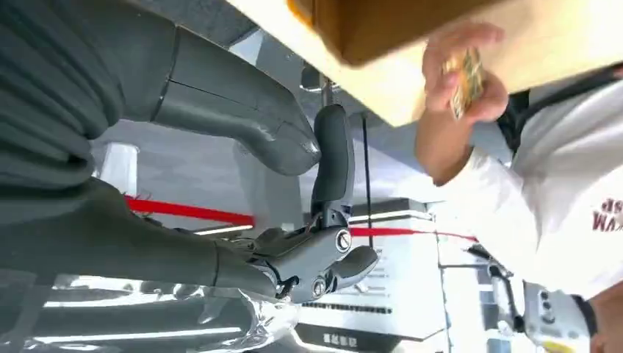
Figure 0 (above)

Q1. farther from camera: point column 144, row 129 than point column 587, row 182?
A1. Yes.

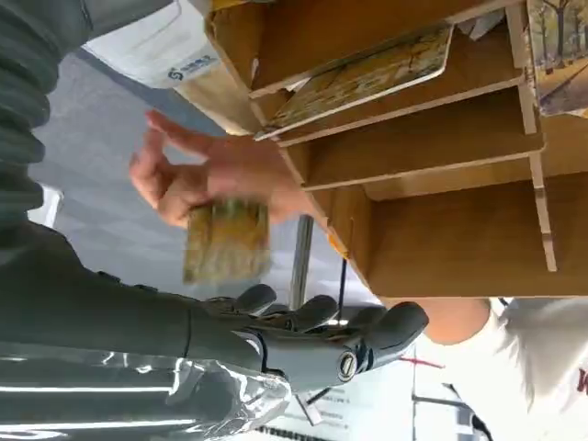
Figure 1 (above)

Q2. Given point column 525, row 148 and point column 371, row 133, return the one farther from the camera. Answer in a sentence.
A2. Of point column 525, row 148 and point column 371, row 133, the one with the larger depth is point column 371, row 133.

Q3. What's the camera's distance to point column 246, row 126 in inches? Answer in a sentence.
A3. Relative to the camera, point column 246, row 126 sits at a depth of 12.8 inches.

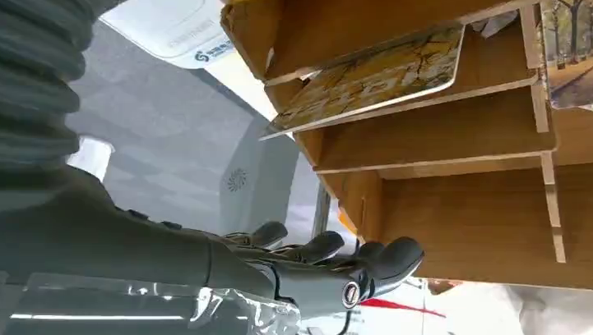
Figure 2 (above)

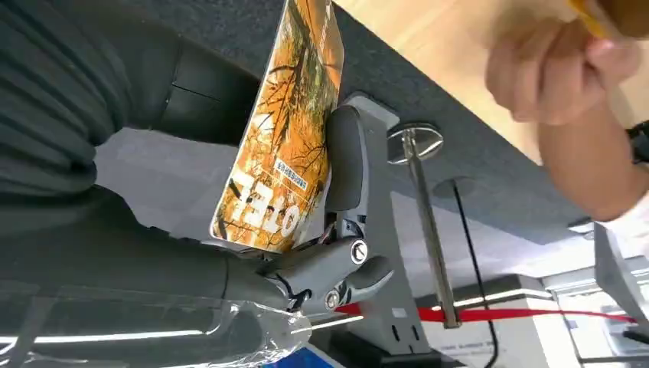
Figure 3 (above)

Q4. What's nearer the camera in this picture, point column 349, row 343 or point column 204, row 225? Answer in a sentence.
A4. Of point column 349, row 343 and point column 204, row 225, the lower depth value goes to point column 349, row 343.

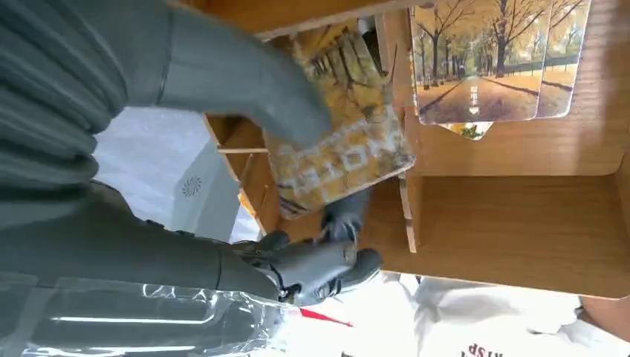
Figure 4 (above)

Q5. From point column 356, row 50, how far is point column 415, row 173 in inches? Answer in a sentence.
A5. A string stretched from point column 356, row 50 to point column 415, row 173 would measure 2.9 inches.

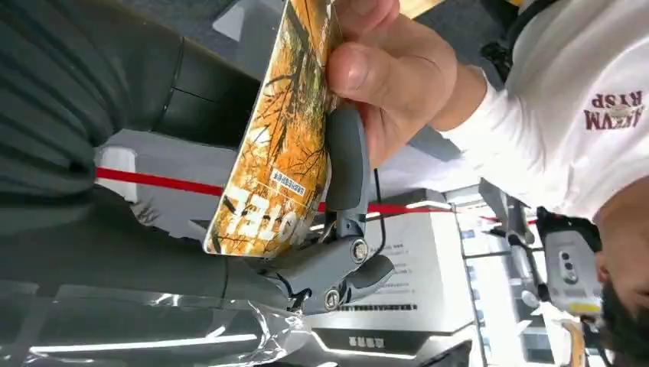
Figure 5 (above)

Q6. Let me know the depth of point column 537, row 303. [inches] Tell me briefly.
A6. The depth at point column 537, row 303 is 62.9 inches.

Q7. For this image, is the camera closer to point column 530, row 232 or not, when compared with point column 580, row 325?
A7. No.

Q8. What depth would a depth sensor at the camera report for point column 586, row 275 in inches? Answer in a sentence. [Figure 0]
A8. Point column 586, row 275 lies at roughly 22.4 inches from the camera.

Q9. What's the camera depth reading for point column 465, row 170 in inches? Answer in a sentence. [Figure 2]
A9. From the lens, point column 465, row 170 is about 6.9 inches away.

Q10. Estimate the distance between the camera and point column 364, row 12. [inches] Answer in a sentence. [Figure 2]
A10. The range from the camera to point column 364, row 12 is 4.4 inches.

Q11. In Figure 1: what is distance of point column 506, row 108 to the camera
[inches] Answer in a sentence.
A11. The range from the camera to point column 506, row 108 is 5.0 inches.

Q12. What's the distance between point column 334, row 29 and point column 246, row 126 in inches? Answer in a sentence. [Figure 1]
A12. Between point column 334, row 29 and point column 246, row 126, the distance is 8.2 inches.

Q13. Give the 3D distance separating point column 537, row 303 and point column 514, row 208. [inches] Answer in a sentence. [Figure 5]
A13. Point column 537, row 303 and point column 514, row 208 sit about 19.0 inches from each other.

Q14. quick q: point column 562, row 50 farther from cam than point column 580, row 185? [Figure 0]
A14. No.

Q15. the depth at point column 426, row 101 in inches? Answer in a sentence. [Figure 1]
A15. Measured from the camera, point column 426, row 101 is 4.7 inches away.

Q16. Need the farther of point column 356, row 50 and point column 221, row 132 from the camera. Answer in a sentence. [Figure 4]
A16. Between point column 356, row 50 and point column 221, row 132, the object deeper in the scene is point column 221, row 132.

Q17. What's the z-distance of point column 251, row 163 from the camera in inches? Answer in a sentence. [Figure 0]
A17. The distance between the lens and point column 251, row 163 is 50.3 inches.

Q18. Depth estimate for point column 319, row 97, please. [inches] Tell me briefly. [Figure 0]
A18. Point column 319, row 97 sits 78.1 inches from the camera.

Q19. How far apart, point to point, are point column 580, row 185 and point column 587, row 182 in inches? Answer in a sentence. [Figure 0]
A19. Between point column 580, row 185 and point column 587, row 182, the distance is 0.4 inches.

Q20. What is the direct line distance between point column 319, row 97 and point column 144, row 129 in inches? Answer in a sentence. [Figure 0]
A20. The actual distance between point column 319, row 97 and point column 144, row 129 is close to 53.1 inches.

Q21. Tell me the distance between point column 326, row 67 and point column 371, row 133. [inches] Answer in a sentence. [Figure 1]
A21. The 3D distance between point column 326, row 67 and point column 371, row 133 comes to 1.7 inches.

